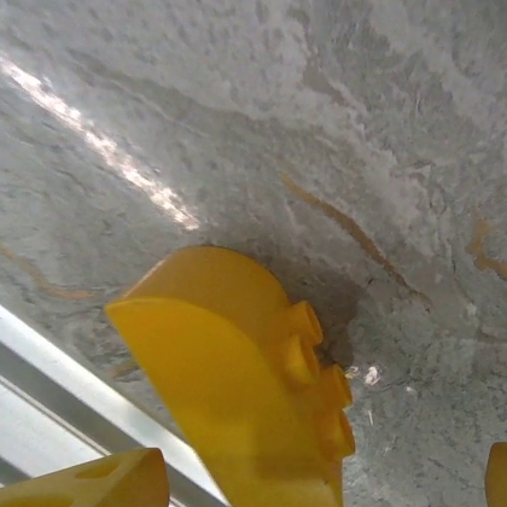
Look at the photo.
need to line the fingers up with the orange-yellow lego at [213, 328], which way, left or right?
left
